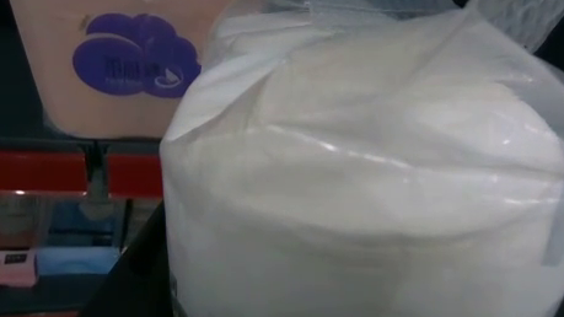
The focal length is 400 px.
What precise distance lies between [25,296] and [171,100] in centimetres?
51.8

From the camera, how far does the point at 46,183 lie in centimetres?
33.0

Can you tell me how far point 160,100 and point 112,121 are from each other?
42 mm

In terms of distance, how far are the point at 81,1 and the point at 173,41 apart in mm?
53

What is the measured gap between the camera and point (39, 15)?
23.3 cm

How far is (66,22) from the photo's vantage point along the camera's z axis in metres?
0.239

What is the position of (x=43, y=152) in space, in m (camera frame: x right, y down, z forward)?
(-0.185, -0.004, 0.320)

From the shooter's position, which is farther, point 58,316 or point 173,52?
point 58,316

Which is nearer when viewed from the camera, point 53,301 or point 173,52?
point 173,52

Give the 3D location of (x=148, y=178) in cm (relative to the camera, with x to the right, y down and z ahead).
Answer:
(-10.9, 1.7, 33.3)

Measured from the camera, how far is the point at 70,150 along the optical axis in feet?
1.055

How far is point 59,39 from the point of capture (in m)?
0.247

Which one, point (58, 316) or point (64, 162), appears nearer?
point (64, 162)

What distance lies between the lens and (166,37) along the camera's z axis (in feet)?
0.829

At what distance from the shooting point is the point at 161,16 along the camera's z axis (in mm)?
241

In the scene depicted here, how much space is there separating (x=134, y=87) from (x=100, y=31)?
0.151ft

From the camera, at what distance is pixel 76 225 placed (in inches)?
25.93

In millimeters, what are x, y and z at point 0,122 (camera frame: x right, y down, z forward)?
(-217, -28, 321)

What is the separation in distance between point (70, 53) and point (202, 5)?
0.089 meters

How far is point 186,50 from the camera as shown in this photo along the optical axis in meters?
0.262

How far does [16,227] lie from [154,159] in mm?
455
